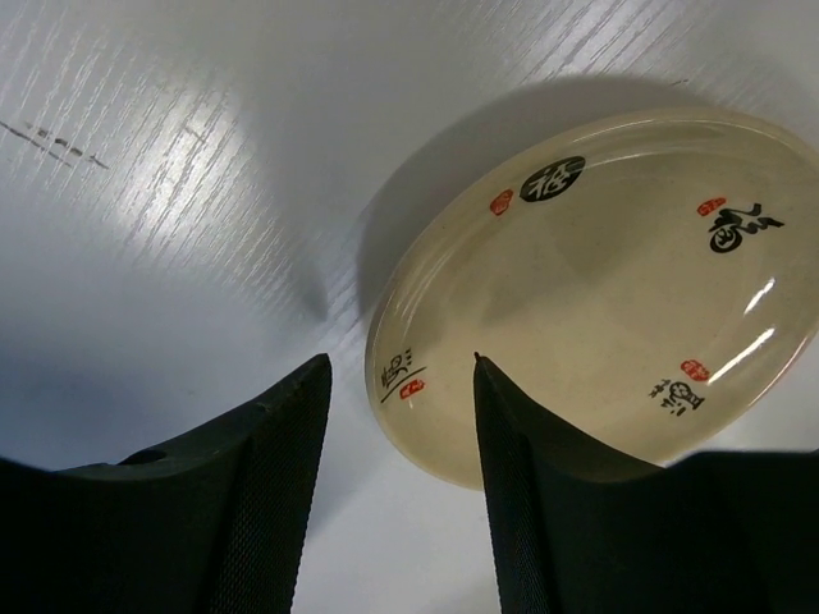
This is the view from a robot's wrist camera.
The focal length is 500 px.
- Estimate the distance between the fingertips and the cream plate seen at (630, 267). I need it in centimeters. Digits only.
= 8
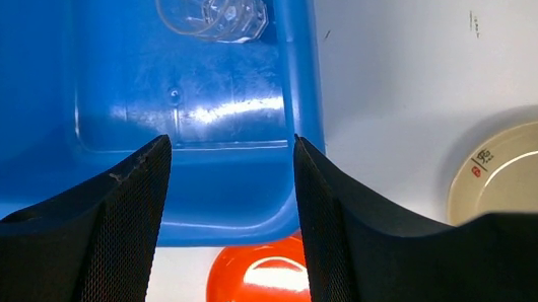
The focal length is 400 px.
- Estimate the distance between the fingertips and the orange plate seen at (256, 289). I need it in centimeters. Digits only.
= 30
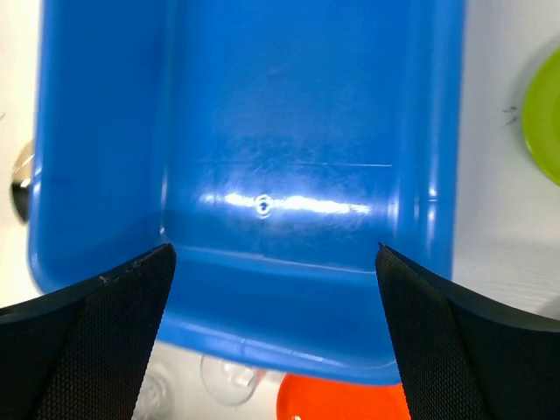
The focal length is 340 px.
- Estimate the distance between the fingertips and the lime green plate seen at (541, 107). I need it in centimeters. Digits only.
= 28
